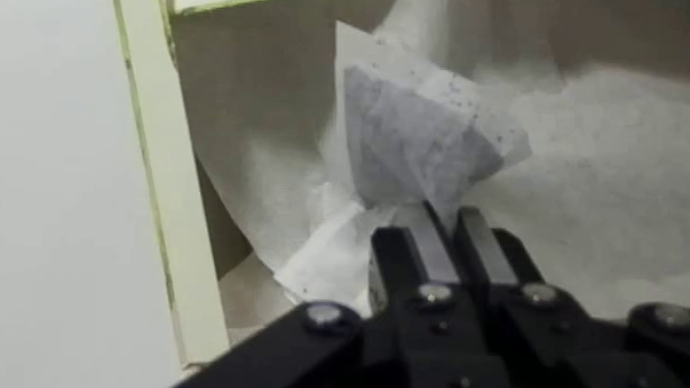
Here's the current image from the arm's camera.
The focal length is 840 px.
**Question:** If I'm looking through this camera, how far away is the spot at column 213, row 120 (cm)? No need to be exact. Use a full sentence.
**Answer:** The z-distance from the camera to the spot at column 213, row 120 is 25cm.

**Question:** ok so the spot at column 2, row 187 and the liner paper at column 631, row 153, which one is further away from the camera in this shot
Use a full sentence.
**Answer:** Given the spot at column 2, row 187 and the liner paper at column 631, row 153, the farther one from the lens is the spot at column 2, row 187.

**Question:** The spot at column 575, row 99 is how far from the camera (cm)? No need to be exact. Use a full sentence.
**Answer:** Seen from the camera, the spot at column 575, row 99 lies at a depth of 25cm.

**Question:** Depth estimate for the spot at column 235, row 239, please. [cm] No need to be exact. Use a full sentence.
**Answer:** The photo places the spot at column 235, row 239 at a depth of 27cm.

